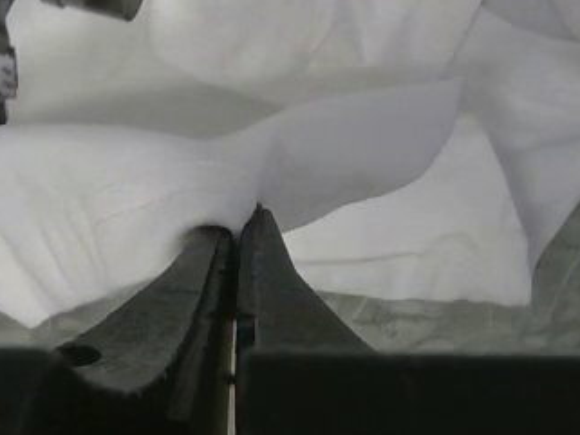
From where the camera is, is the spot at pixel x=0, y=6 the more distant one compared to the spot at pixel x=373, y=179?
=> Yes.
how far between the spot at pixel x=0, y=6 and the spot at pixel x=420, y=434
No need to be exact. Reply in plain English.
=> 25 cm or so.
What's the distance from my viewpoint to the spot at pixel x=420, y=434? No need to be exact. Reply in plain English.
=> 3 cm, roughly.
For this image, determine the depth of the spot at pixel x=271, y=35. No need to be exact. Reply in plain English.
=> 24 cm, roughly.
